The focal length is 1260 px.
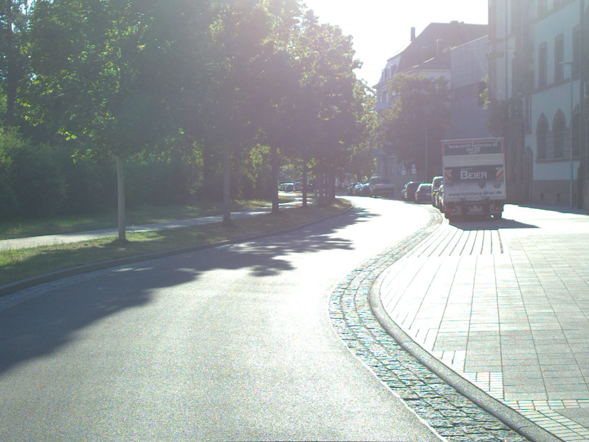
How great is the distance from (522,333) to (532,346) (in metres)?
0.88

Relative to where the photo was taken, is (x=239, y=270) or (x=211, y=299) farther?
(x=239, y=270)

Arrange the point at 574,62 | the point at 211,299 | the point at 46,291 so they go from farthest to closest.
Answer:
the point at 574,62, the point at 46,291, the point at 211,299

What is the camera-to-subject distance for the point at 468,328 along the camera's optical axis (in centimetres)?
1260

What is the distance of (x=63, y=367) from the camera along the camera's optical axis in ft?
33.5

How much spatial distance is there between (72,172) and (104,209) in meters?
6.44

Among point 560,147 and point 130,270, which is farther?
point 560,147

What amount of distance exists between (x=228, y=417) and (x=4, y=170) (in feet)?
96.4

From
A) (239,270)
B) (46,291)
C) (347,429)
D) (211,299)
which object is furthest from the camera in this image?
(239,270)

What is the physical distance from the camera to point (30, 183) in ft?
127

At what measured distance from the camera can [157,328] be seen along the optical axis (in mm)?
12646

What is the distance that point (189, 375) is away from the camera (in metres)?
9.67

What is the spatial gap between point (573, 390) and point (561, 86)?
63799mm

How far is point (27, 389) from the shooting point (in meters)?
9.25

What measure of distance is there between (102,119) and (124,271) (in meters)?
6.33

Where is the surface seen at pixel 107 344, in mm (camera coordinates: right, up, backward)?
(-1701, -1116, -11470)

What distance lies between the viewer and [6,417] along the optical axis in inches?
320

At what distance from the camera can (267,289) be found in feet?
55.3

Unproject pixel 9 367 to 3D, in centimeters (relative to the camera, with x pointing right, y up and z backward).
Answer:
(-230, -118, -1021)

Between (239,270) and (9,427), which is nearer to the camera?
(9,427)

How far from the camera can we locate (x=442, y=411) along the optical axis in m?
8.53

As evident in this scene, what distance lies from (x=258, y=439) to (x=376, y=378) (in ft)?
8.34

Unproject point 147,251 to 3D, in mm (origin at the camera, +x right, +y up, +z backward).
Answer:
(-2846, -582, -24484)
